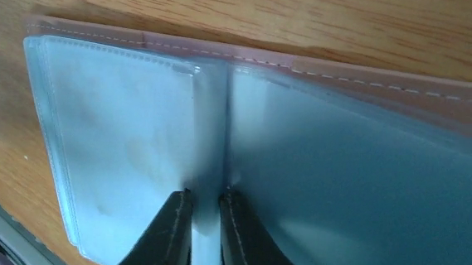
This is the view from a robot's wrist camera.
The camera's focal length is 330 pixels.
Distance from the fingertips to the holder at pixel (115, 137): 35 millimeters.
